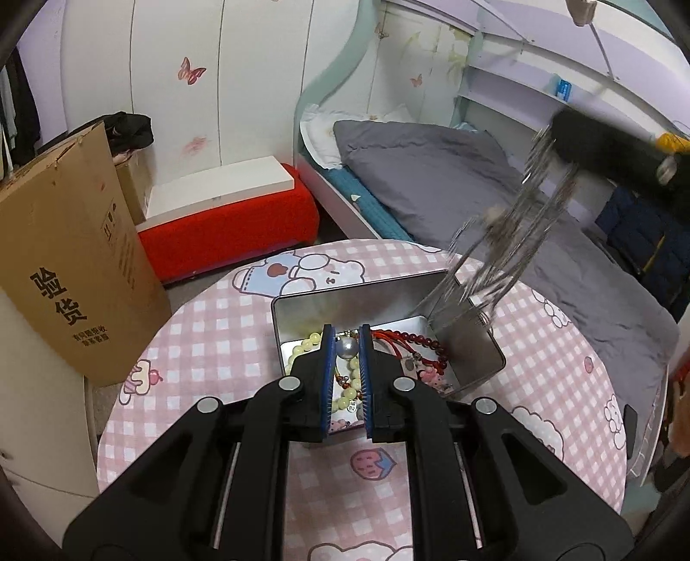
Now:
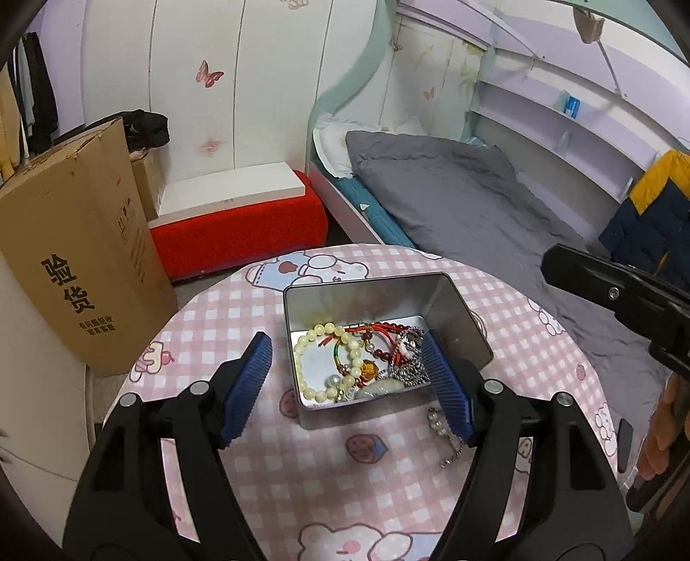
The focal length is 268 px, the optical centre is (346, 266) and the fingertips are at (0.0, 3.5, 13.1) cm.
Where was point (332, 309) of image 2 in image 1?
[326, 314]
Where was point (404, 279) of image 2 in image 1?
[404, 279]
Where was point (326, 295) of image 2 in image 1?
[319, 302]
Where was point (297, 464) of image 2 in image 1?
[299, 484]
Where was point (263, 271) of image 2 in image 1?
[251, 276]
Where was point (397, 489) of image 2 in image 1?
[407, 503]
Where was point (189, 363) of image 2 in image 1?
[178, 381]
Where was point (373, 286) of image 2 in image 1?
[370, 289]
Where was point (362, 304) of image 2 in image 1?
[359, 309]
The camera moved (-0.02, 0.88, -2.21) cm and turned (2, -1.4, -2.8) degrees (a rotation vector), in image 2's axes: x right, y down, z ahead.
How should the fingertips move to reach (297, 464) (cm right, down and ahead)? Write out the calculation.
Same point in image 1: (299, 484)
Lens distortion: too large to triangulate
Depth: about 15.3 cm
Right of the camera: about -3.6 cm
Down from the camera: about 14.5 cm
From the fingertips = (right, down, depth) - fingertips = (-3.6, 14.5, 15.3) - (0.0, 3.5, 13.1) = (-3.6, 11.0, 2.2) cm
Is that point where the fingertips would close? no
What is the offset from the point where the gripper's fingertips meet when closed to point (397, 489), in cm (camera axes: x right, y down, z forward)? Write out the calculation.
Same point in image 1: (407, 503)
Lens distortion: too large to triangulate
Depth: about 14.5 cm
Right of the camera: about 3.8 cm
Down from the camera: about 16.7 cm
From the fingertips = (right, down, depth) - fingertips = (3.8, 16.7, 14.5) - (0.0, 3.5, 13.1) = (3.8, 13.2, 1.4) cm
Is that point where the fingertips would close? no
